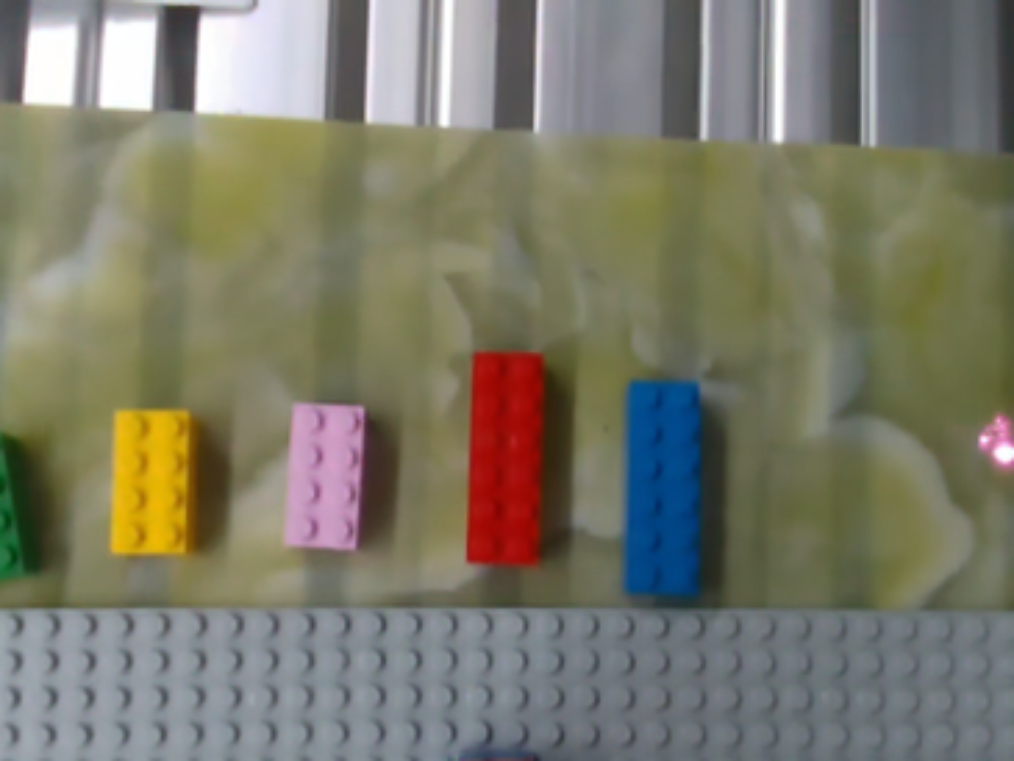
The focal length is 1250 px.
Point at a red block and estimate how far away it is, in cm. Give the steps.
Location: (507, 373)
Endpoints: (503, 562), (508, 353)
Span in the image = √((508 − 503)² + (562 − 353)²) = 209 px
Actual span ≈ 4.5 cm
Depth = focal length × actual span / span in the image = 1250 × 4.5 / 209 = 26.9 cm
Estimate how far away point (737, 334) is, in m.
0.285
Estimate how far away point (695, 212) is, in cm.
28.8
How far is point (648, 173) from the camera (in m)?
0.288
